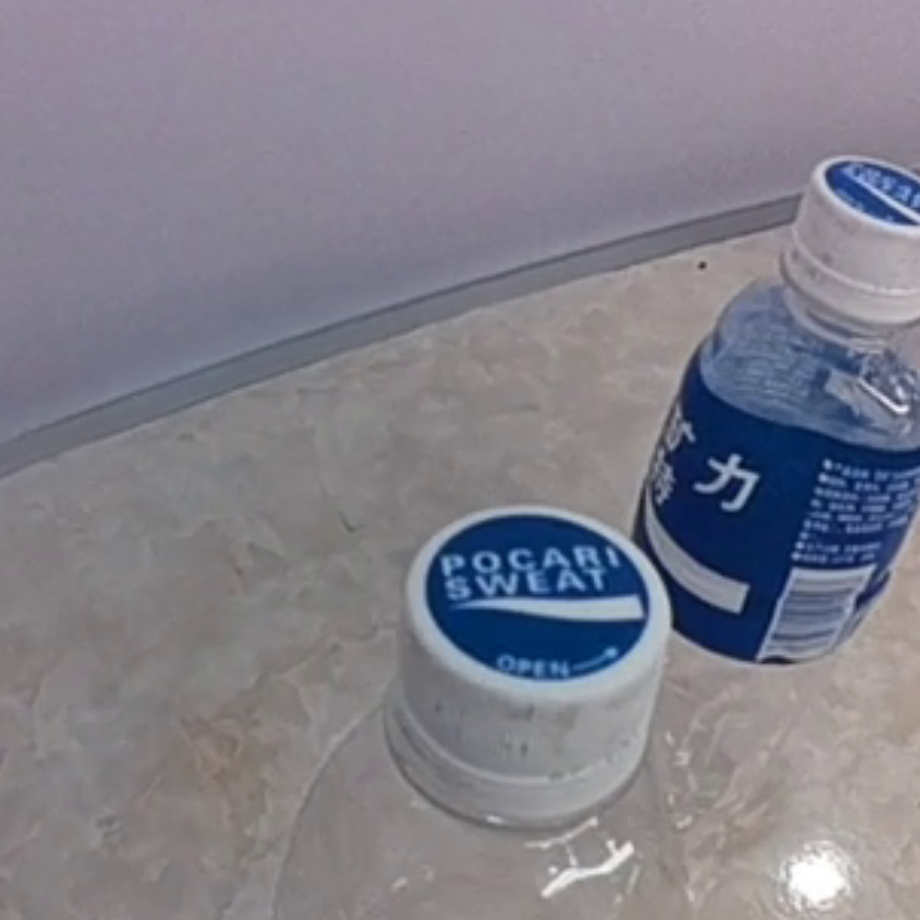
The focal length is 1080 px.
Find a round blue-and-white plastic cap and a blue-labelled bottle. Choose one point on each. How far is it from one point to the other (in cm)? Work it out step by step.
Round blue-and-white plastic cap: at (537, 613), depth ≈ 11.2 cm
Blue-labelled bottle: at (802, 443), depth ≈ 20.7 cm
Offset in the image plane ≈ 7.3 cm
Depth offset = 20.7 - 11.2 = 9.5 cm
Straight-line distance = √(offset in the image plane² + depth offset²) = √(7.3² + 9.5²) = 12.0 cm
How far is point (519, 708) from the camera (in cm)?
10.6
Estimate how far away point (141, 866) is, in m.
0.311
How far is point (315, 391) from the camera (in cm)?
45.3
